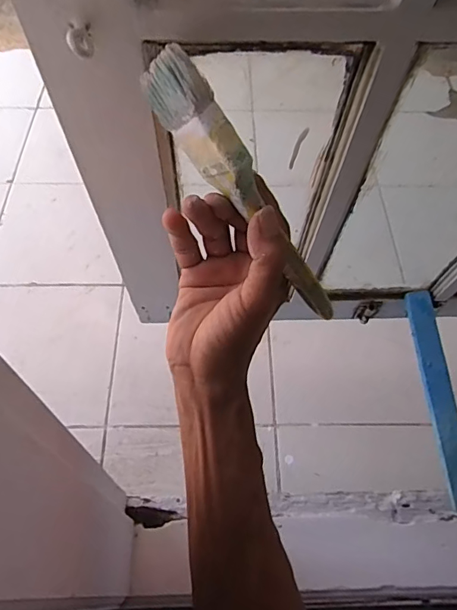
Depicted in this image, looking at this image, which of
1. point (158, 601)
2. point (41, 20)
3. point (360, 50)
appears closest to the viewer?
point (41, 20)

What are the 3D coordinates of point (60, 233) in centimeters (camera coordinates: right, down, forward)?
(-41.3, -17.6, 114.3)

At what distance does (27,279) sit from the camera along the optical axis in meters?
1.068

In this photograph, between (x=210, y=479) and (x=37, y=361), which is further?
(x=37, y=361)

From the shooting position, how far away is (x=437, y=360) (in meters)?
0.583

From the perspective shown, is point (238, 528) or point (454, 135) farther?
point (454, 135)

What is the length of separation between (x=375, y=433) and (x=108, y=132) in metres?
0.725

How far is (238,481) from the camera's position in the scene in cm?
31.1

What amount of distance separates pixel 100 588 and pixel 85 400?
563 mm

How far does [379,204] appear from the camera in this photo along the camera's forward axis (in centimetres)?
119.9

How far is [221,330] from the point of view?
0.983 ft

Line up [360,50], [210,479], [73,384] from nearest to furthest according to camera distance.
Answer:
[360,50], [210,479], [73,384]

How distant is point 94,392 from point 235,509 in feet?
2.198

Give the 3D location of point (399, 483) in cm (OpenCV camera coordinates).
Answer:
(29.0, 30.3, 79.1)

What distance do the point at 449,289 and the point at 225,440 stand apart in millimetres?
406

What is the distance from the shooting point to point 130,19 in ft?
0.826

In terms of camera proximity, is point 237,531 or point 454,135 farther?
point 454,135

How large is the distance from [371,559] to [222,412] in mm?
335

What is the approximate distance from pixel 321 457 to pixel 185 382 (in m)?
0.615

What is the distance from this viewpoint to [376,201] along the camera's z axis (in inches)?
47.60

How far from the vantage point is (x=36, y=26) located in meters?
0.251

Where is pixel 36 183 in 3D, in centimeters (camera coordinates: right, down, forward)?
(-50.8, -32.0, 122.9)

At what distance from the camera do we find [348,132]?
1.104 feet
